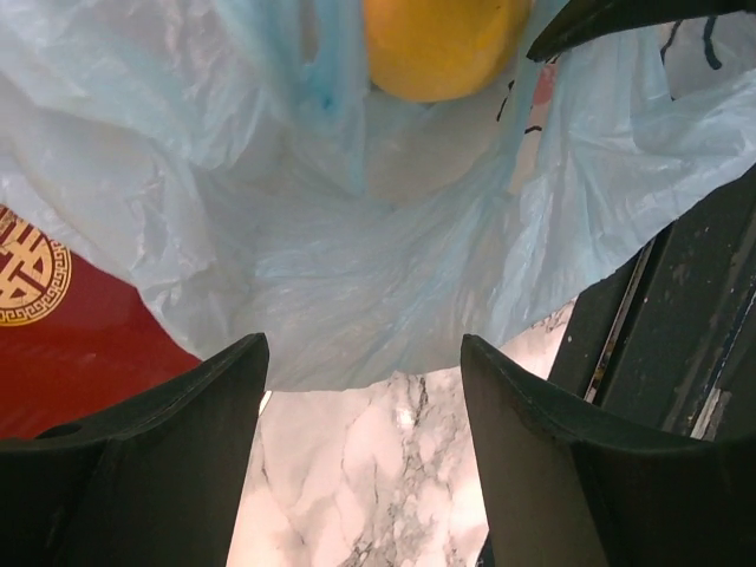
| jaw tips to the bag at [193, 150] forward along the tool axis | 93 mm |
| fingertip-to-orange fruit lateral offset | right by 26 mm |
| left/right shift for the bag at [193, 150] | left by 75 mm |
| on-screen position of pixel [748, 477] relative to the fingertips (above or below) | below |
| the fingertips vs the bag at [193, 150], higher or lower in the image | lower |
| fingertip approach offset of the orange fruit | 95 mm |
